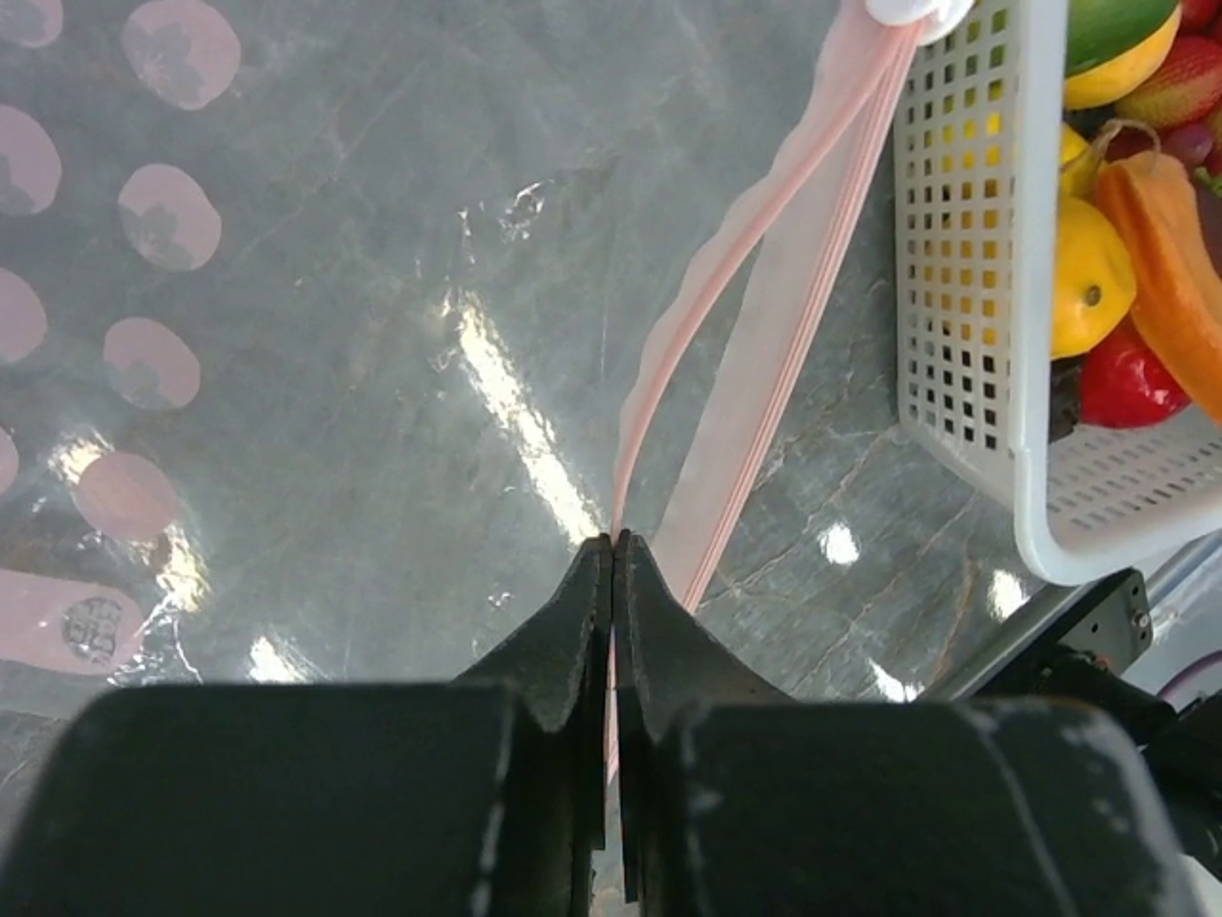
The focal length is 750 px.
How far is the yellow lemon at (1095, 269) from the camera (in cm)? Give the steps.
Physical size ≈ 4.8 cm
Endpoints: (1092, 344), (1098, 210)
Apparent size = √((1098 − 1092)² + (344 − 210)²) = 134 px
Depth = focal length × physical size ÷ apparent size = 750 × 4.8 ÷ 134 = 26.9 cm
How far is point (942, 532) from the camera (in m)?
0.40
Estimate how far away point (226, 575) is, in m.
0.25
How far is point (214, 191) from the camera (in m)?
0.23
